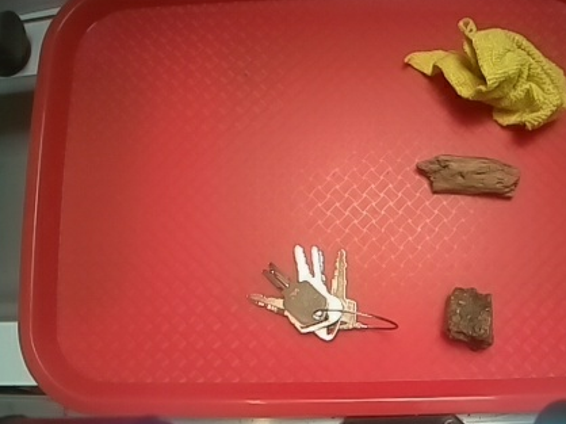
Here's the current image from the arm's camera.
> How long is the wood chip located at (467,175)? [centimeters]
6.7 centimeters
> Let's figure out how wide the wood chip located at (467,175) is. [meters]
0.026 meters
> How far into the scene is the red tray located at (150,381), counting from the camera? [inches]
11.4 inches
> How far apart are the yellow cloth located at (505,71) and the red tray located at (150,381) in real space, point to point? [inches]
11.7 inches
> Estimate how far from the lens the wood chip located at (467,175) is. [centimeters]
29.5 centimeters
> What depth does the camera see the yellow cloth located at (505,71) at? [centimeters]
26.6 centimeters
